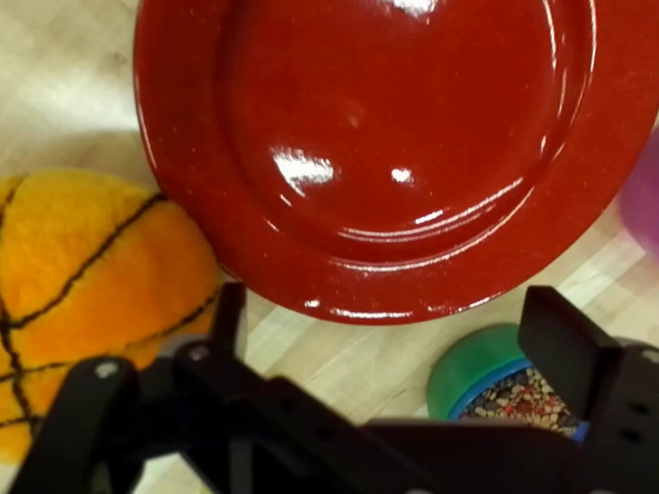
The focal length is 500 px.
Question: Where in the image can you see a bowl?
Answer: (x=476, y=371)

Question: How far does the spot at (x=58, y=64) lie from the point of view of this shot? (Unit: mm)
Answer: 239

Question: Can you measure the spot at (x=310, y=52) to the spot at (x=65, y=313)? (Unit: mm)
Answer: 167

